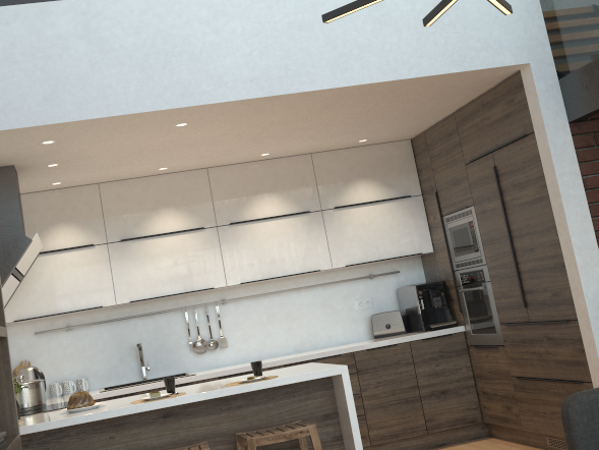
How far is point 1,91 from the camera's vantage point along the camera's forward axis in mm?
4771

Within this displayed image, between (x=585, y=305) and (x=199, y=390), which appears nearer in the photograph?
(x=199, y=390)

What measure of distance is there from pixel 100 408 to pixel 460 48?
116 inches

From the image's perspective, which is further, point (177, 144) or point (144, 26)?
point (177, 144)

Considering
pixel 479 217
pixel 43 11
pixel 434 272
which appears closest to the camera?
pixel 43 11

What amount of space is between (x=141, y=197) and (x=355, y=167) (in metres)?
1.75

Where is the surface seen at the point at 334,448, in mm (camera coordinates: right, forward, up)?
(188, 5165, -1244)

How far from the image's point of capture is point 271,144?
659cm

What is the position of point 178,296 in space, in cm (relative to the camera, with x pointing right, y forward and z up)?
(-97, 724, -57)

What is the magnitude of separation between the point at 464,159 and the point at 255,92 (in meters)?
2.11

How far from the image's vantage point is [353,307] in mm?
7555

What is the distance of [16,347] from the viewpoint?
22.6ft

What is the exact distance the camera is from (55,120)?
15.8 ft

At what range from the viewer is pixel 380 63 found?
529 centimetres

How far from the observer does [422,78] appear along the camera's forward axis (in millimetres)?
5397

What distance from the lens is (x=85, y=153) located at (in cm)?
572

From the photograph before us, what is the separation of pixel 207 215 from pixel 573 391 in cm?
294

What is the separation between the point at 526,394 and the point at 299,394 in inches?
75.5

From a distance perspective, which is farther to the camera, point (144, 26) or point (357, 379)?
point (357, 379)

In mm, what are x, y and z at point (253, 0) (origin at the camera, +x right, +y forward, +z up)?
(-264, 5164, 1302)

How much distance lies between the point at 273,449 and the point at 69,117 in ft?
7.04

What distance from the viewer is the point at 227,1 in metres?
5.13

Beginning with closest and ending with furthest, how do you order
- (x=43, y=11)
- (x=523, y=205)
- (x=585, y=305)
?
(x=43, y=11) → (x=585, y=305) → (x=523, y=205)
